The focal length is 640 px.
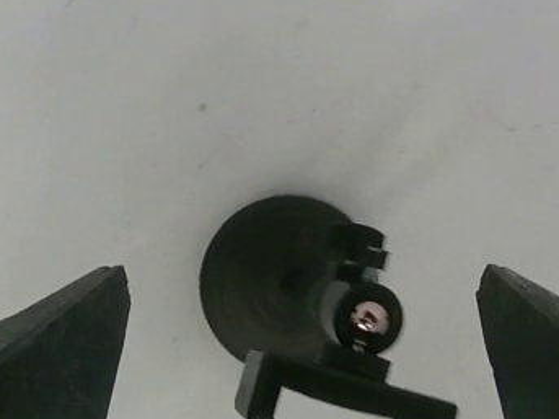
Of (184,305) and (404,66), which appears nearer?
(184,305)

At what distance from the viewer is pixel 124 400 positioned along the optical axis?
39.0 cm

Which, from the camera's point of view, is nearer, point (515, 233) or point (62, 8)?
point (62, 8)

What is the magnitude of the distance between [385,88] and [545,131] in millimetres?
120

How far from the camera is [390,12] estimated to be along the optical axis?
0.430 meters

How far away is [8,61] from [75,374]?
1.073ft

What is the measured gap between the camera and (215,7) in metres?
0.414

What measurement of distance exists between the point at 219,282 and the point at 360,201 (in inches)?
4.19

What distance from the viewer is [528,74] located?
44.1 centimetres

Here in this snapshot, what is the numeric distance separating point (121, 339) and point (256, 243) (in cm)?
25.0

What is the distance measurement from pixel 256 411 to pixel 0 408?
12.9 cm

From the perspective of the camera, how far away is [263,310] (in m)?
0.389

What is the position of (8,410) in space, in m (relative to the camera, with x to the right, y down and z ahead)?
(-0.039, 0.029, 0.093)

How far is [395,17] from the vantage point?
0.431m

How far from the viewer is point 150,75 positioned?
40.5 cm

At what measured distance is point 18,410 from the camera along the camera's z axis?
9.6 centimetres

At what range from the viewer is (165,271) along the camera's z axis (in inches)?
15.68

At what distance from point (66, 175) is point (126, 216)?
0.044m

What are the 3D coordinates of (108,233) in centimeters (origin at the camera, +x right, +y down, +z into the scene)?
(-10.4, 1.5, 39.5)

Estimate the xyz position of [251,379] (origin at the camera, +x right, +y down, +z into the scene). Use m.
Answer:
(-0.009, 0.057, 0.215)
